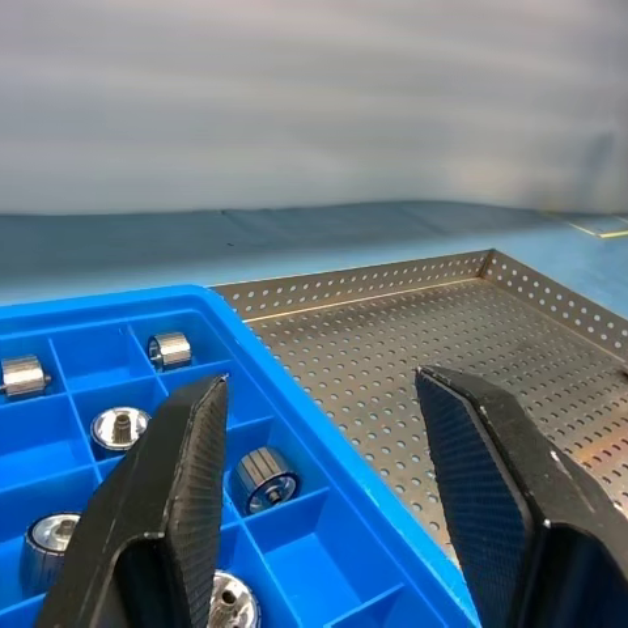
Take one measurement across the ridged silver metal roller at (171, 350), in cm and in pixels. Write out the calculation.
Real size ≈ 3.1 cm
Edges: (148, 355), (190, 346)
Size in the image = sqrt((190 - 148)^2 + (355 - 346)^2) = 43 px
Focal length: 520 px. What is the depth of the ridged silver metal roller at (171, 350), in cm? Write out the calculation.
Depth = focal length * real size / size in the image = 520 * 3.1 / 43 = 37.5 cm
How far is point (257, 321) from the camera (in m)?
0.48
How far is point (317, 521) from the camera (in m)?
0.28
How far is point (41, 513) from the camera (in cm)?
25.1
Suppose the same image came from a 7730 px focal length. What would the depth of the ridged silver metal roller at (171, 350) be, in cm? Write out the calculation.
Depth = focal length * real size / size in the image = 7730 * 3.1 / 43 = 557.3 cm
